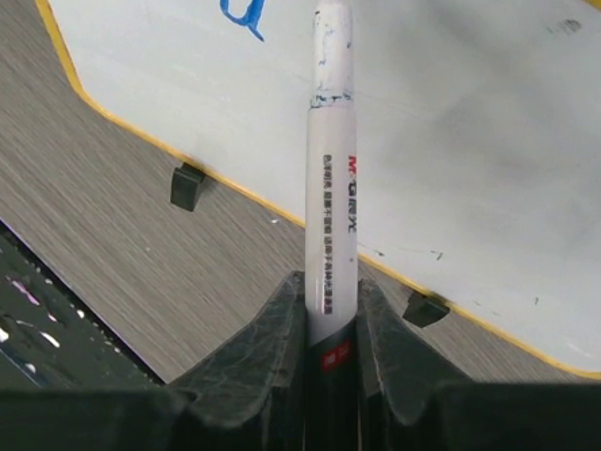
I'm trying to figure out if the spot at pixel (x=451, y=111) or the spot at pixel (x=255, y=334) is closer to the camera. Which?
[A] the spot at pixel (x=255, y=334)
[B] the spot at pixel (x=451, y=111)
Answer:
A
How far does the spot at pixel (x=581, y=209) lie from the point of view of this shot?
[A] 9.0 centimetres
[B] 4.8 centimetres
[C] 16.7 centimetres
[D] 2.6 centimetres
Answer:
C
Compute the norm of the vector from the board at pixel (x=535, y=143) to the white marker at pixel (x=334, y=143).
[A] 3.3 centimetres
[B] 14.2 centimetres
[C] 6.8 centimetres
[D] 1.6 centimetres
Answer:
C
